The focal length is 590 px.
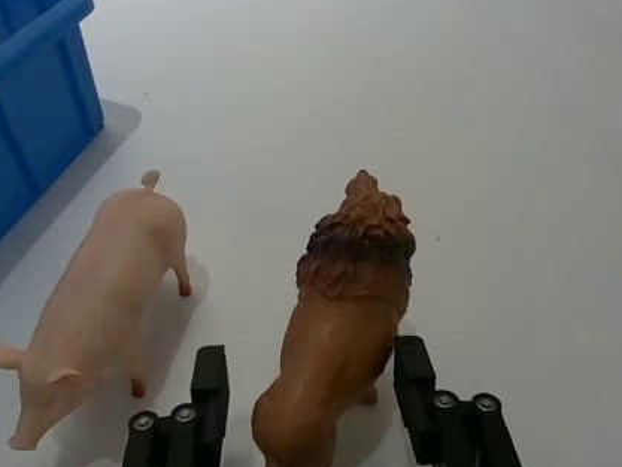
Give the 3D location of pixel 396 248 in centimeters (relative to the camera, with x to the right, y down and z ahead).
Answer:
(2.4, 0.4, 17.0)

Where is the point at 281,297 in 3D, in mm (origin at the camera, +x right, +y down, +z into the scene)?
(-12, 25, 231)

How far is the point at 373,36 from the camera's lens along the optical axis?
0.370 metres

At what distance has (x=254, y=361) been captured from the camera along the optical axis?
212mm

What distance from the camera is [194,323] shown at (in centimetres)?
22.3

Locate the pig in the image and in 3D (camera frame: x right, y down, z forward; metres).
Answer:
[103, 308], at (-0.061, 0.022, 0.172)

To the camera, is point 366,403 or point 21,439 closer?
point 21,439

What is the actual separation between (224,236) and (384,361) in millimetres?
111

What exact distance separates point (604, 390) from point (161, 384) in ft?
0.499

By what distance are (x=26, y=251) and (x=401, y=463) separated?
0.570 feet

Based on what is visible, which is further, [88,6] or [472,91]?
[472,91]

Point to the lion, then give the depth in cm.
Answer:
(334,330), 16.1 cm

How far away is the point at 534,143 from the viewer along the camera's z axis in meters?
0.295

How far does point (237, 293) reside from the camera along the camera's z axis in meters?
0.233

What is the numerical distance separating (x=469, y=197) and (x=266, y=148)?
10.2cm

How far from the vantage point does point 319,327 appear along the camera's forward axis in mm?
162

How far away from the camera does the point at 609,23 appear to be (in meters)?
0.375

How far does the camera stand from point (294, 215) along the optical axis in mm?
263

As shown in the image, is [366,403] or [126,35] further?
[126,35]
